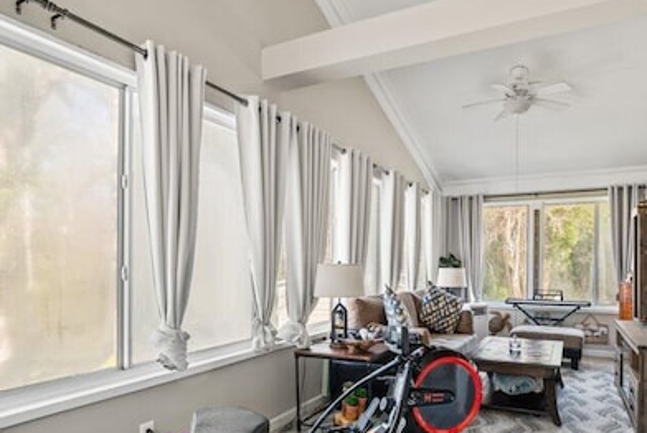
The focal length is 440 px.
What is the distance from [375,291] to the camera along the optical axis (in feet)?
16.6

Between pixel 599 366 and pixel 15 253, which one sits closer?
pixel 15 253

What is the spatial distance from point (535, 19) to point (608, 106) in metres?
2.92

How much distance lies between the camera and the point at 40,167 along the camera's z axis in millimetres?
2149

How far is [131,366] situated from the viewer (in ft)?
7.78

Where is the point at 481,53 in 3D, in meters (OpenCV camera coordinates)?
(1.53, -1.53, 4.29)

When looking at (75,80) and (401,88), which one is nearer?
(75,80)

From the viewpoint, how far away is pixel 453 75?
4698mm

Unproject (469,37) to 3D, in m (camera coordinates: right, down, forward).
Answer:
(0.88, -1.04, 2.67)

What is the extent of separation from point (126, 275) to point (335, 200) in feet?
7.40

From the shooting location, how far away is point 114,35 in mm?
2346

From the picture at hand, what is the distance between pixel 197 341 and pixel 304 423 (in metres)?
1.05

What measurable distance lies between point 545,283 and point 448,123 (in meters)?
2.83

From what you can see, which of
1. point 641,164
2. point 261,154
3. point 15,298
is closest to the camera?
point 15,298

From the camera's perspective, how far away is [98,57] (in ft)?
7.54

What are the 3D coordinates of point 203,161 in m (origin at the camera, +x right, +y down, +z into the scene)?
(-0.74, -0.33, 2.96)

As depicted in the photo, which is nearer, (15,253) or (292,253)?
(15,253)

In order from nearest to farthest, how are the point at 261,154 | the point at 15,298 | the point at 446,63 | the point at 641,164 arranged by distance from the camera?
the point at 15,298, the point at 261,154, the point at 446,63, the point at 641,164

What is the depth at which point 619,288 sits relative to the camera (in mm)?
5090

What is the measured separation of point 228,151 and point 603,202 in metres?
5.36

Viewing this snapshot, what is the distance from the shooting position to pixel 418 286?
19.4 ft

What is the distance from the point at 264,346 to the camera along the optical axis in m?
2.96

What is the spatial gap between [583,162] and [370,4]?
366cm
